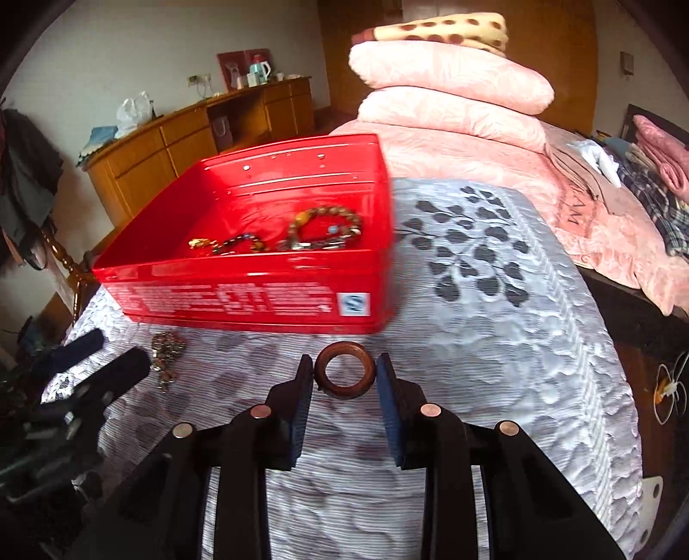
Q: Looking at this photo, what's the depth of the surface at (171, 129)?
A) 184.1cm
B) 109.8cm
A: B) 109.8cm
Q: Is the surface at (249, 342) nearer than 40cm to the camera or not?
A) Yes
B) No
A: A) Yes
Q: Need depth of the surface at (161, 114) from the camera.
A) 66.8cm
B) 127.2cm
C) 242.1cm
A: B) 127.2cm
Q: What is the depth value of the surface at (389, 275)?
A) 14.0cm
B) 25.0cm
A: A) 14.0cm
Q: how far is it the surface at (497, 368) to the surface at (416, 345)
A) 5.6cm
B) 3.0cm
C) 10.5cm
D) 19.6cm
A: A) 5.6cm
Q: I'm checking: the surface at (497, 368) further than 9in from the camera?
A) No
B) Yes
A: A) No
